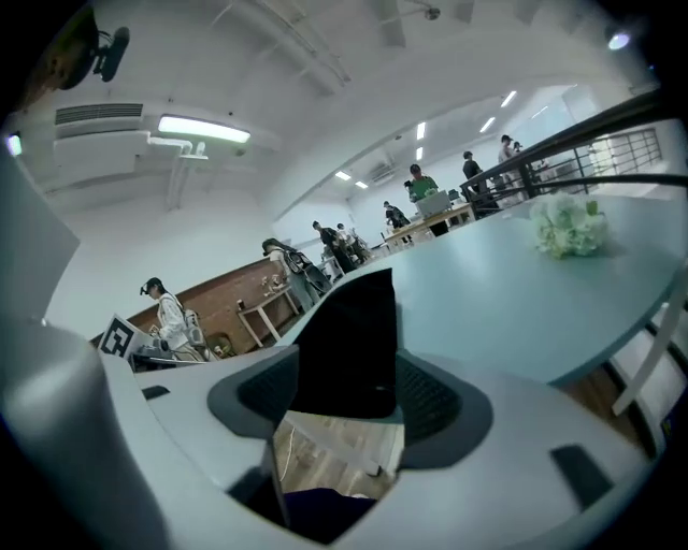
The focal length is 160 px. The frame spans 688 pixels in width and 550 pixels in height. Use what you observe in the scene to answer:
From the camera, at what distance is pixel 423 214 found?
1939mm

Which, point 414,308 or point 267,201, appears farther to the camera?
point 267,201

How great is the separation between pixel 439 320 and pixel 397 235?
6.549 feet

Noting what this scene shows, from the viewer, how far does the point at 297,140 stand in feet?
8.098

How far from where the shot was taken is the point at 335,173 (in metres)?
2.611

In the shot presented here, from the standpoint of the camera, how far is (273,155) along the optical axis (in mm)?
2731

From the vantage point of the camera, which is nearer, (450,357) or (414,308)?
(450,357)

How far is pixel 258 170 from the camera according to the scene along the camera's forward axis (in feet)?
9.579

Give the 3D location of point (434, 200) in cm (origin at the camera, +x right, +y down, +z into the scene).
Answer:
(112.6, -89.6, 182.7)

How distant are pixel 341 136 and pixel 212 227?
268.5cm

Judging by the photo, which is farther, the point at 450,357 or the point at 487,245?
the point at 487,245

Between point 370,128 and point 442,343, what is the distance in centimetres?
293.6

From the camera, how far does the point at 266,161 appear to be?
2836 millimetres

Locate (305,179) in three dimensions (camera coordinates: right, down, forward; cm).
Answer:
(-74.7, -167.3, 272.1)

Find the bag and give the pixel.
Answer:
(349, 334)

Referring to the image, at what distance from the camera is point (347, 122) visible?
2.084m

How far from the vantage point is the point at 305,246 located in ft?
13.964

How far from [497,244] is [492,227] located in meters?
0.209
